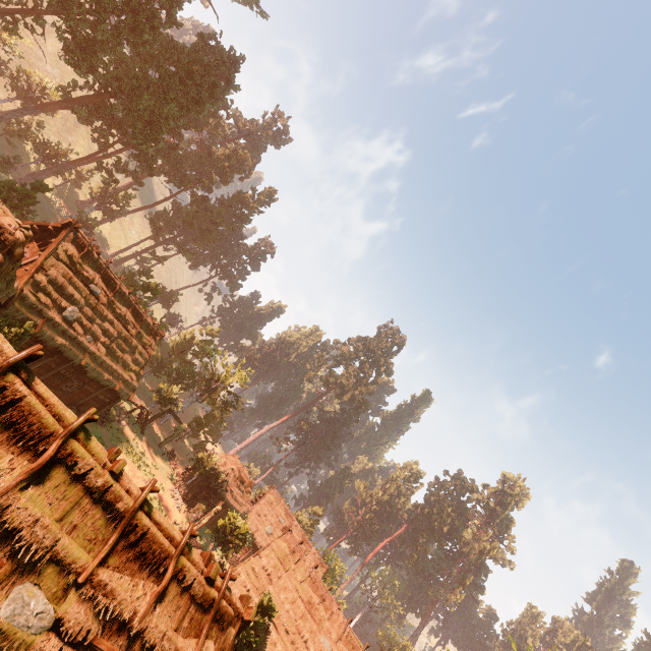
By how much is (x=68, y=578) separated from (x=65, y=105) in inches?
1821

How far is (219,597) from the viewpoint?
8656 mm

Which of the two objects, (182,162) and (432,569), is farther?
(432,569)

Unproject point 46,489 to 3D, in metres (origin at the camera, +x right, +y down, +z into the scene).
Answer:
(-5.41, 3.18, 6.30)

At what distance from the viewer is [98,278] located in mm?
21938

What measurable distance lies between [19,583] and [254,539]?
39155mm

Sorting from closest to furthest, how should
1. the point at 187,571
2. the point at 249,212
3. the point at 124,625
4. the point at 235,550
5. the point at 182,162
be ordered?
the point at 124,625, the point at 187,571, the point at 235,550, the point at 182,162, the point at 249,212

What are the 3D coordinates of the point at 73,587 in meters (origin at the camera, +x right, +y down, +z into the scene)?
(-4.82, 5.02, 6.23)

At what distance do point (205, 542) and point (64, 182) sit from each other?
181 ft

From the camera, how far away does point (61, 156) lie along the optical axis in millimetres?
42438

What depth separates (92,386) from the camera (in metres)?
23.8

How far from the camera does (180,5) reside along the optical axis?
3278 cm

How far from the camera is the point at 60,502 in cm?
644

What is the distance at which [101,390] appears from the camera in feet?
80.3

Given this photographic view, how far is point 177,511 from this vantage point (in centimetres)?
3142

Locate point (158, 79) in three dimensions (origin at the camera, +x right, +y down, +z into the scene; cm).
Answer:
(-1852, -2719, 3603)

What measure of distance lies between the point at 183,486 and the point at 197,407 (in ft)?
119

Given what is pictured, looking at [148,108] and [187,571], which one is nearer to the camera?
[187,571]

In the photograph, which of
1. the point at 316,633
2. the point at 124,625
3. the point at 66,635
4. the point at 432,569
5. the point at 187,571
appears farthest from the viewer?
the point at 432,569

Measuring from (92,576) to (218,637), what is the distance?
4283 mm

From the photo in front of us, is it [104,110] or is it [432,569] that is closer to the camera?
[104,110]

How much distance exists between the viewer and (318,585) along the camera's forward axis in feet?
78.9

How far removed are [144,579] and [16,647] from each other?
7.68 feet
